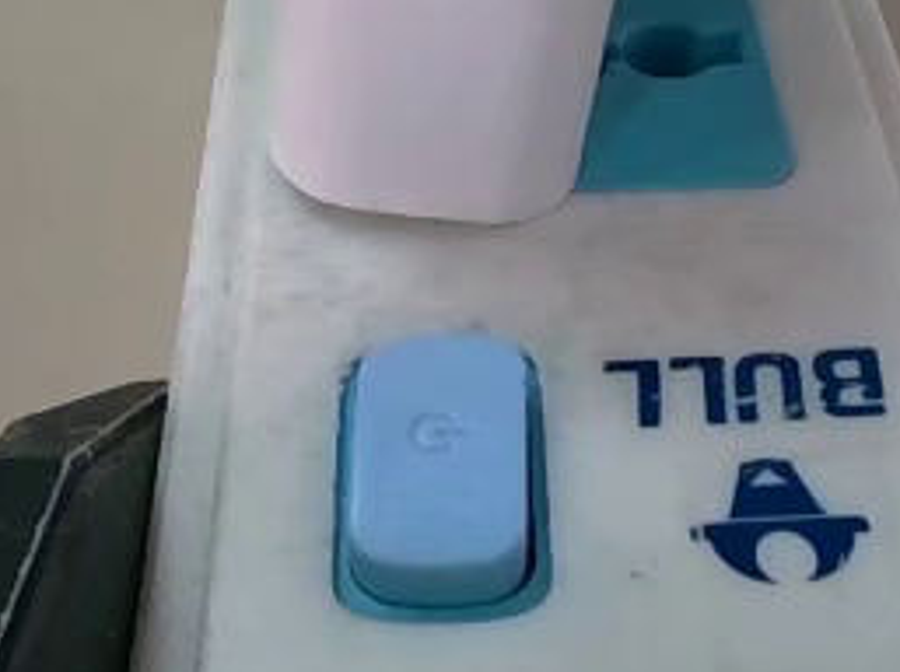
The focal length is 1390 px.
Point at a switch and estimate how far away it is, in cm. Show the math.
Position in the image: (439, 414)
Opposite edges: (437, 337), (437, 607)
Size in pixels = 607 − 337 = 270 px
Physical size ≈ 1.7 cm
Depth = focal length × physical size / size in pixels = 1390 × 1.7 / 270 = 8.8 cm
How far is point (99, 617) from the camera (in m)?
0.077
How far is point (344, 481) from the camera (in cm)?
8.2
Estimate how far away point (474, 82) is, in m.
0.091
